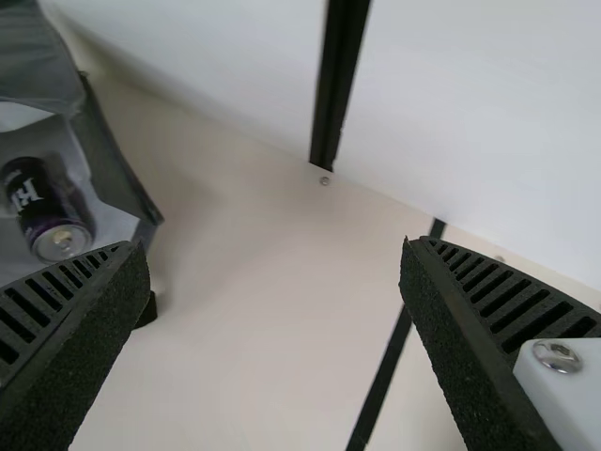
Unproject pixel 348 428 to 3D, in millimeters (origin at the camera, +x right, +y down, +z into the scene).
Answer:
(51, 218, 391)

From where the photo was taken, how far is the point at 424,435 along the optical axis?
392 mm

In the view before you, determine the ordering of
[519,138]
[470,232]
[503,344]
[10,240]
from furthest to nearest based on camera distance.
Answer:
[470,232], [10,240], [519,138], [503,344]

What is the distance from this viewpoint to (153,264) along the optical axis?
0.461 m

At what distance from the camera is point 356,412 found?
0.399 metres

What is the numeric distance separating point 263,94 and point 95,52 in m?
0.306

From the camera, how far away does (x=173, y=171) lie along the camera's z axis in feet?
1.721

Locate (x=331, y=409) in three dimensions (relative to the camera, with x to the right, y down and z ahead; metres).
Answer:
(0.032, 0.200, 0.399)

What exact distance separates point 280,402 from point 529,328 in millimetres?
375

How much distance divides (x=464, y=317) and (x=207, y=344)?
1.282ft

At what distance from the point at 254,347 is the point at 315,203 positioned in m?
0.205

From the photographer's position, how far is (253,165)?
1.757 feet

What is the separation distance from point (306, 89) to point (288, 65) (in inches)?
1.36

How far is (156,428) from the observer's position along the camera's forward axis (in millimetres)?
382

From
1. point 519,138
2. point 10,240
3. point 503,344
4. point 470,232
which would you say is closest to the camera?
point 503,344

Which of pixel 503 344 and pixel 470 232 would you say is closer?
pixel 503 344

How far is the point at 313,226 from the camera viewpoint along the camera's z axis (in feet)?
1.628

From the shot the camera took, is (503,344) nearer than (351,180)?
Yes

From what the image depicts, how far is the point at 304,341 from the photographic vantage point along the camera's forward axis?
42.9 centimetres

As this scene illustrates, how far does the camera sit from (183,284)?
17.80 inches

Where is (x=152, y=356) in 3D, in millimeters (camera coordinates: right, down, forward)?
(-168, 148, 413)

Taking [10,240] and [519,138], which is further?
[10,240]

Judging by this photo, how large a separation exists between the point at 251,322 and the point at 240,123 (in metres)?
0.287
